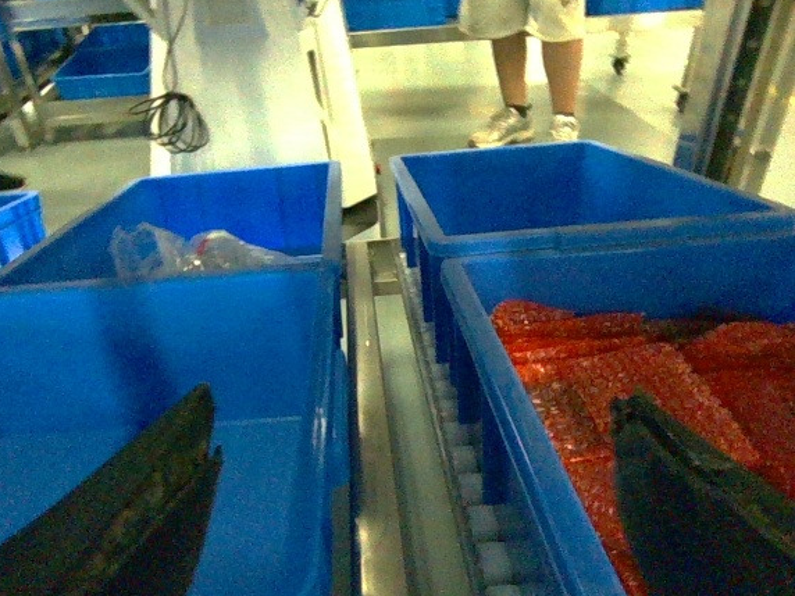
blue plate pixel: No blue plate in this image.
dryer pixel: Can't see any dryer.
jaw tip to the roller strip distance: 40.0 centimeters.
